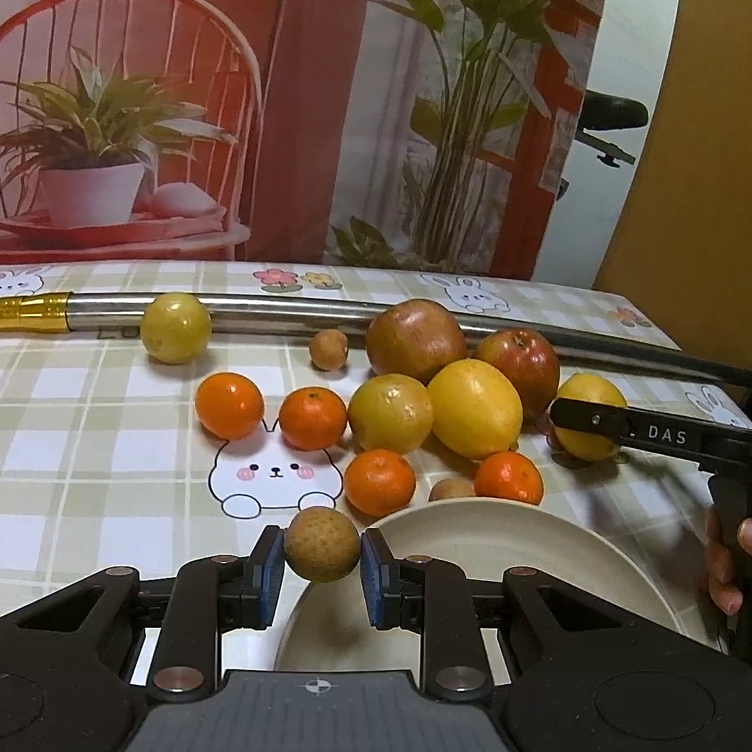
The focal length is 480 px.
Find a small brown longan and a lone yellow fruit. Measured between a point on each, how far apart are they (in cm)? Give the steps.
Small brown longan: at (322, 544), depth ≈ 13.1 cm
Lone yellow fruit: at (175, 328), depth ≈ 26.9 cm
Gap in the image plane ≈ 12.5 cm
Depth gap = 26.9 - 13.1 = 13.8 cm
Straight-line distance = sqrt(gap in the image plane^2 + depth gap^2) = sqrt(12.5^2 + 13.8^2) = 18.6 cm
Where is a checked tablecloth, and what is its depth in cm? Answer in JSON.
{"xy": [9, 491], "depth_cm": 19.9}
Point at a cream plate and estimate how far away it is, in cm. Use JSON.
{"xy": [495, 543], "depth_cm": 20.9}
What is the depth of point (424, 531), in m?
0.201
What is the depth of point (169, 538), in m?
0.201
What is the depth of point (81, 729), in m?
0.045
